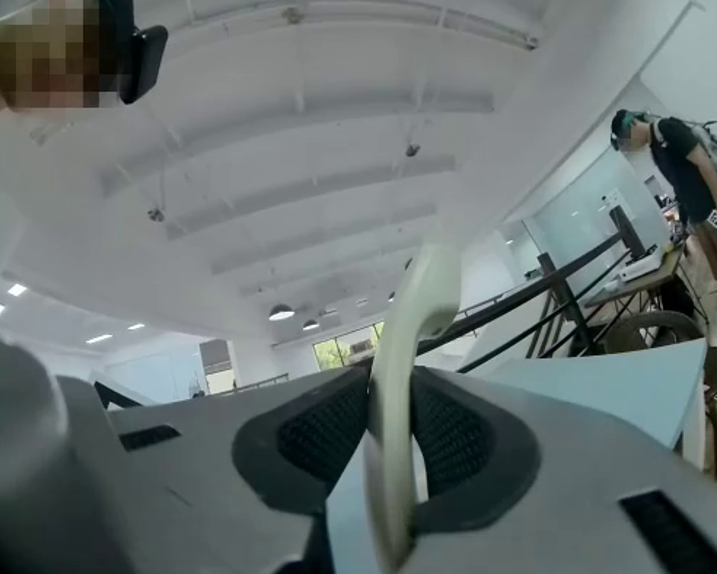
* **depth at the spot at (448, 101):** 2.32 m
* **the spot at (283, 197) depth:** 3.53 m
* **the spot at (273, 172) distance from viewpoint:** 3.05 m
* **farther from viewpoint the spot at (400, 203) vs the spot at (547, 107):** the spot at (400, 203)
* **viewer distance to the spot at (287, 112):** 2.15 m
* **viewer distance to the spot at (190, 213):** 3.21 m
